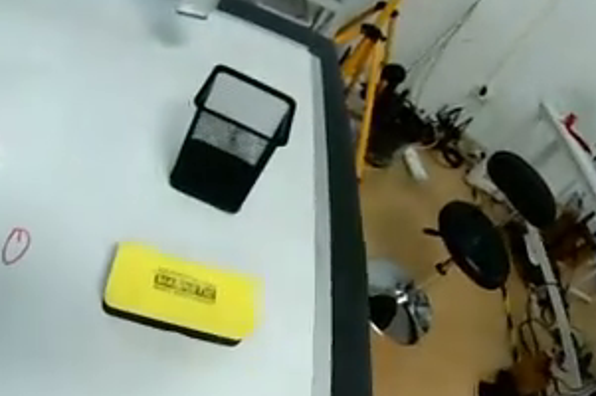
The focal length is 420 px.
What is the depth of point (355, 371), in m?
0.354
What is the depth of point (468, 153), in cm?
270.0
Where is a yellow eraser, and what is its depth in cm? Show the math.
Pixel: (155, 290)
Edge pixels: (109, 274), (257, 317)
Span in pixels = √((257 - 109)² + (317 - 274)²) = 154 px
Actual span ≈ 11.2 cm
Depth = focal length × actual span / span in pixels = 420 × 11.2 / 154 = 30.5 cm
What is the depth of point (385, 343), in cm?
144.2
